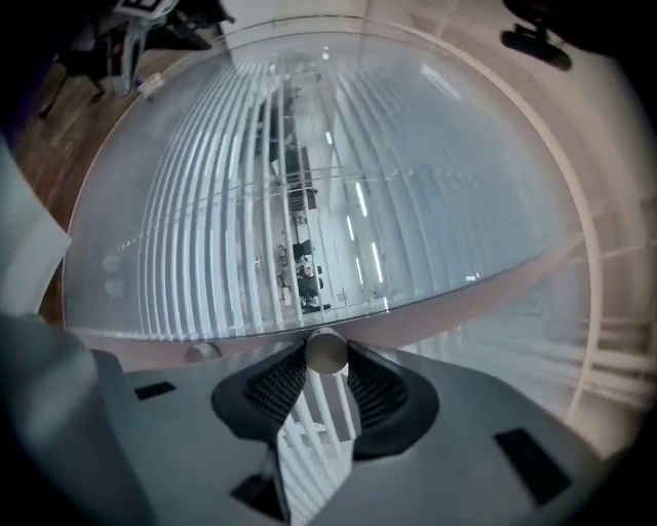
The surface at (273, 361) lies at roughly 7.3 centimetres from the camera.
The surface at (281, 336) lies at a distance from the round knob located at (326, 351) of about 3.8 centimetres.
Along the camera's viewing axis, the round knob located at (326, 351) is 10.2 centimetres out.
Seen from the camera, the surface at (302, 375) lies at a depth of 10.1 centimetres.
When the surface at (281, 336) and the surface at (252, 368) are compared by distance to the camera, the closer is the surface at (252, 368).
